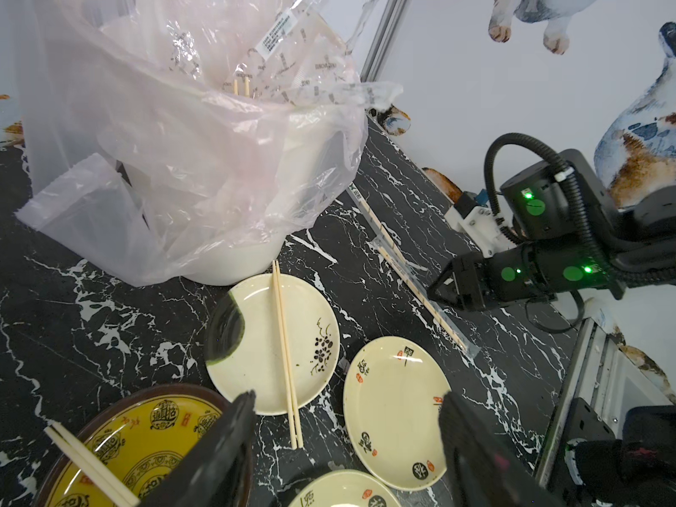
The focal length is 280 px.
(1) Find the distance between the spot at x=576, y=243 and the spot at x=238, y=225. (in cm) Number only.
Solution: 27.0
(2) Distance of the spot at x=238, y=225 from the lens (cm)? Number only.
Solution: 21.0
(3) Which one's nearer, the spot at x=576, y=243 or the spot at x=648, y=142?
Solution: spot at x=576, y=243
